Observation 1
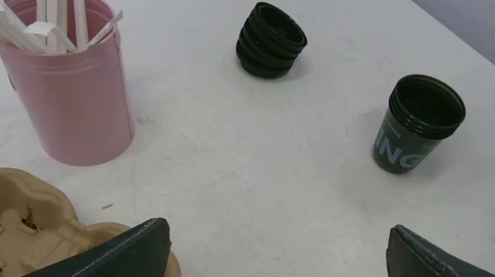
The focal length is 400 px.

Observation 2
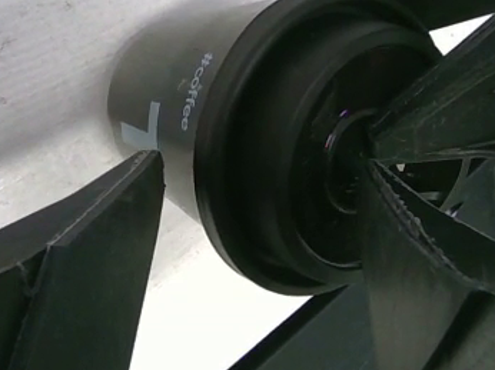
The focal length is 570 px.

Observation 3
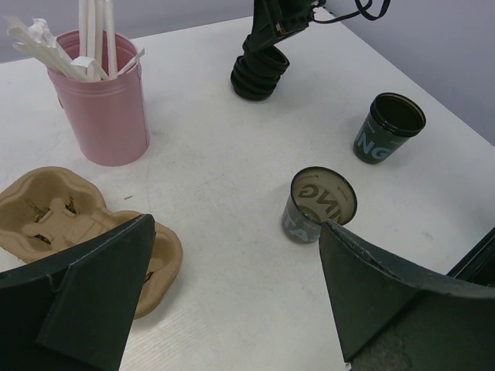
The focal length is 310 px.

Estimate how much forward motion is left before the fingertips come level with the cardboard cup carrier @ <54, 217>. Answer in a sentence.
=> Counting only the direction the gripper points, the cardboard cup carrier @ <54, 217> is ahead of the jaw tips by 0.123 m.
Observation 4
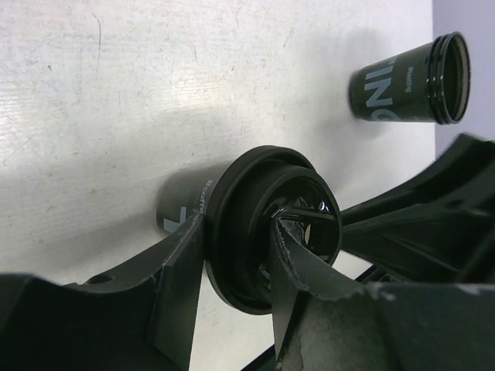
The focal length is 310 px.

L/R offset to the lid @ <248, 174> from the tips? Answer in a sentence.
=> The left/right displacement of the lid @ <248, 174> relative to the tool tip is 0.006 m right.
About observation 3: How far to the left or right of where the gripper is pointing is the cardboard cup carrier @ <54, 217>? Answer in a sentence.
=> The left-right offset of the cardboard cup carrier @ <54, 217> with respect to the end effector is 0.233 m left.
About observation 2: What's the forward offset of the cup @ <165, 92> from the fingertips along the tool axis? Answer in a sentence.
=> Depth-wise, along the approach, the cup @ <165, 92> lies in front of the fingers by 0.026 m.
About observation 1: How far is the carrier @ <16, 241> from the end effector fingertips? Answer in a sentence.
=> The carrier @ <16, 241> lies roughly 0.328 m from the fingertips.
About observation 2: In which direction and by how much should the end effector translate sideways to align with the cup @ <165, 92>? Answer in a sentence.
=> The TCP must translate sideways to align with the cup @ <165, 92>, by 0.028 m left.
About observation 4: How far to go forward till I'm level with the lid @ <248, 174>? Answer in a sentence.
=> Projected onto the approach axis, the distance from the fingertips to the lid @ <248, 174> comes to 0.017 m.
